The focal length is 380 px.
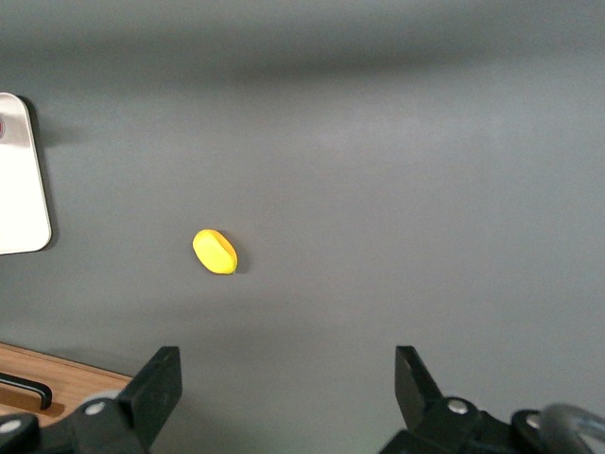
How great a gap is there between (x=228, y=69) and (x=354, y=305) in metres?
0.421

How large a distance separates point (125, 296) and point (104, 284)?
0.131 ft

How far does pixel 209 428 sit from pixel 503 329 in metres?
0.537

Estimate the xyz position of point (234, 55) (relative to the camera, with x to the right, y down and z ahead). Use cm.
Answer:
(-11.0, -25.3, 56.4)

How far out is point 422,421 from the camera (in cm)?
9.9

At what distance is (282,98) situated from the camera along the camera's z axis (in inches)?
22.58

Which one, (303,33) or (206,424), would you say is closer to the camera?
(303,33)

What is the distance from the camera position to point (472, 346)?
2.083 feet

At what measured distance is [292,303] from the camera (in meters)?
0.624

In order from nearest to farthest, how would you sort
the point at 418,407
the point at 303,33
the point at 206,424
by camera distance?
the point at 418,407 < the point at 303,33 < the point at 206,424

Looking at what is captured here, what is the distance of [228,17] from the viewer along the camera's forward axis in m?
0.555

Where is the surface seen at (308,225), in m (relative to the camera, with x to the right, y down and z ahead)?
(0.001, 0.002, 0.603)

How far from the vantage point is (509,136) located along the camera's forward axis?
1.880ft

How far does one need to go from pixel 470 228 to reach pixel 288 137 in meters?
0.320

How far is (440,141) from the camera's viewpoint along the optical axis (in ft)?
1.890

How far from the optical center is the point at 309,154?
58.5 centimetres

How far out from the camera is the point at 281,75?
56.8 cm

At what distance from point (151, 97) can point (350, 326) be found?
0.483 meters

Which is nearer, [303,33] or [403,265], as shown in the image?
[303,33]

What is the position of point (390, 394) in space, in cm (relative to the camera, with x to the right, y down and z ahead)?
(14.8, 30.5, 67.3)

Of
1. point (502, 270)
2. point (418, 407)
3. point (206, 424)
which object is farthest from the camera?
point (206, 424)

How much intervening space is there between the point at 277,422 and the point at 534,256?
0.514 metres
